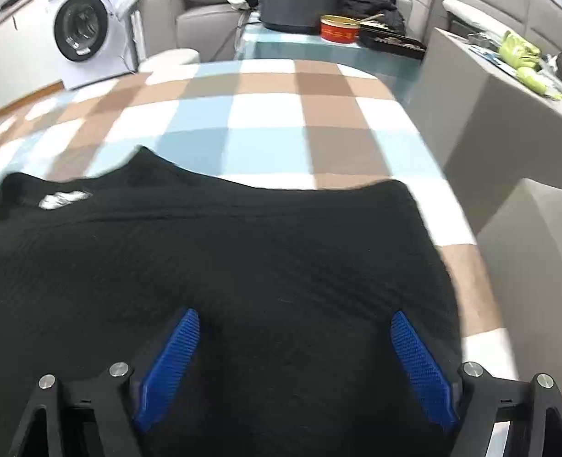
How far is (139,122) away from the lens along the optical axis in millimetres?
251

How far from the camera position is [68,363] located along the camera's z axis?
9.5 cm

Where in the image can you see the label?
(64,199)

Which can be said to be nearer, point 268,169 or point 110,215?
point 110,215

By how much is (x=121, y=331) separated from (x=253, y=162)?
0.145m

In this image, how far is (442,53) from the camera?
20.13 inches

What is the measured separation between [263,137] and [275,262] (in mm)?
129

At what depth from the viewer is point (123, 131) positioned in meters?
0.243

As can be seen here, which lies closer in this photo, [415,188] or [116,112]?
[415,188]

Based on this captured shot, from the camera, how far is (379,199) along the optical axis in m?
0.157

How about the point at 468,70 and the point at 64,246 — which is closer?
the point at 64,246

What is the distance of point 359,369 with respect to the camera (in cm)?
10.2

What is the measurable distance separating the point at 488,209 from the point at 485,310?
1.768ft

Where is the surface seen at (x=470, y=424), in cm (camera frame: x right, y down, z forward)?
(4.1, 4.3, 4.0)

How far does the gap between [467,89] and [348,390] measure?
0.548 meters

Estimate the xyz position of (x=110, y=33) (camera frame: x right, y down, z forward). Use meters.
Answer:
(-1.127, -1.279, 1.266)

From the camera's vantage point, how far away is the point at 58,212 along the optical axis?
0.477 feet

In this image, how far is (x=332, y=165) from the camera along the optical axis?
0.635 feet
